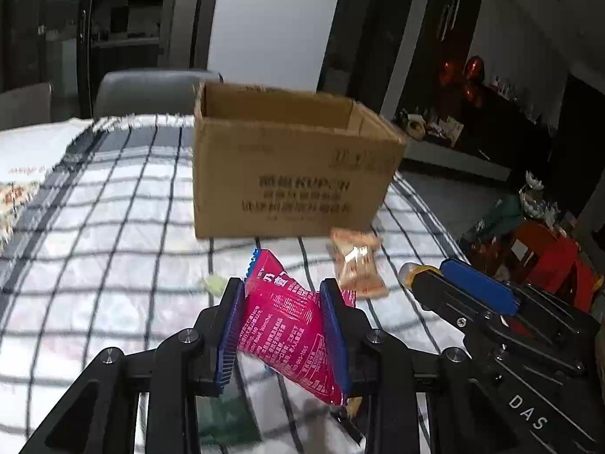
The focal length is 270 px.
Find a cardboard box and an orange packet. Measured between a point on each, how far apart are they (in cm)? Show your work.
Cardboard box: at (286, 163), depth ~ 26.0 cm
Orange packet: at (356, 272), depth ~ 28.2 cm
Difference across the image ~ 13.6 cm
Depth difference = 28.2 - 26.0 = 2.2 cm
Total distance = sqrt(difference across the image**2 + depth difference**2) = sqrt(13.6**2 + 2.2**2) = 13.8 cm
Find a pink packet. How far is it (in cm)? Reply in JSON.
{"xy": [283, 324], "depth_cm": 10.9}
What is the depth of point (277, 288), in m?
0.118
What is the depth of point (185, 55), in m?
1.183
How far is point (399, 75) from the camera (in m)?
2.160
